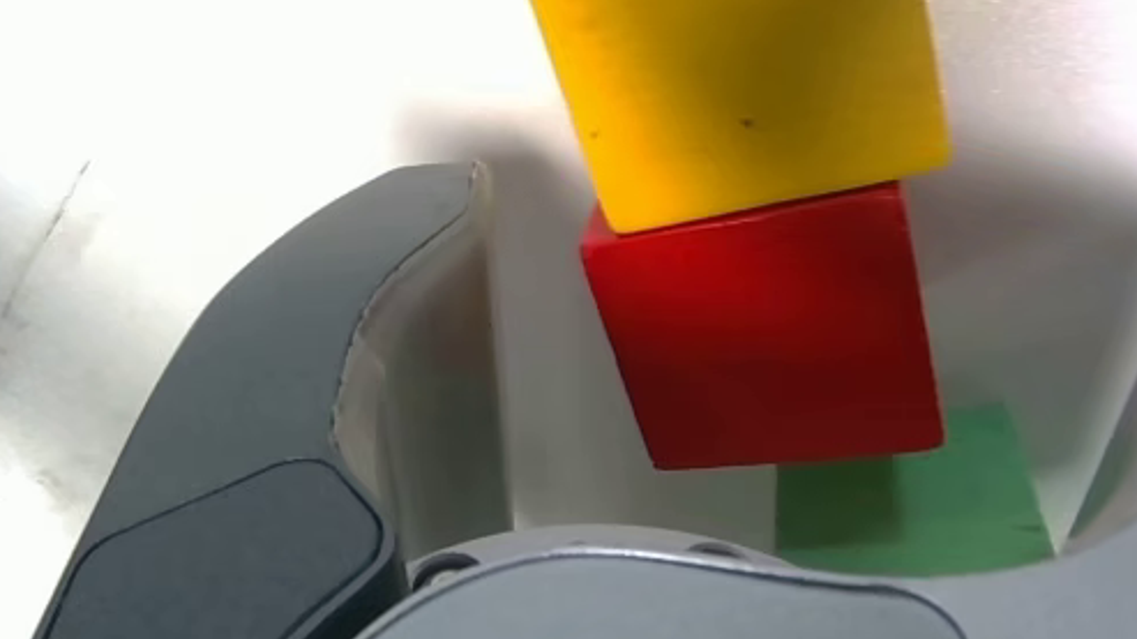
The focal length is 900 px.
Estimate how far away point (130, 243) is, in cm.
19.6
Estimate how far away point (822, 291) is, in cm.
11.3
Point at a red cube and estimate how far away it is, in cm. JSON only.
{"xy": [766, 328], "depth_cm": 11.7}
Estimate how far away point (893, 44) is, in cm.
9.6
